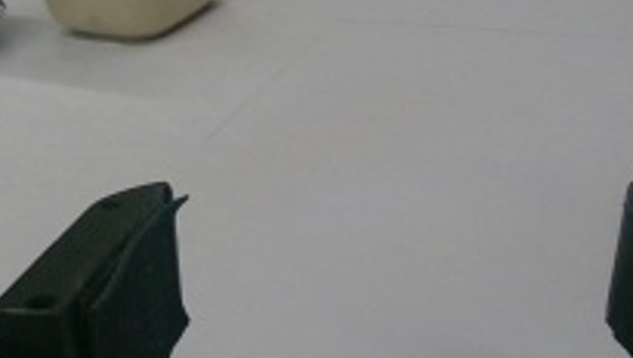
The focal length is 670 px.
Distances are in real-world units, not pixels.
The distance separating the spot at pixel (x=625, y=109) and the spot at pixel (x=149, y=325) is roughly 22.5 cm.
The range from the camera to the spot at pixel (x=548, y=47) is 30.8 cm.
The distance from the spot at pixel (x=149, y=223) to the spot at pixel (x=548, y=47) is 26.3 cm.
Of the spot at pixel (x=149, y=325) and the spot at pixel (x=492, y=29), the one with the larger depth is the spot at pixel (x=492, y=29).
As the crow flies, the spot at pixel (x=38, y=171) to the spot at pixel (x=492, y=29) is 21.8 cm.
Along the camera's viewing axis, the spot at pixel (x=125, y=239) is 8.3 cm out.
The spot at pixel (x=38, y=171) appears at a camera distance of 26.7 cm.
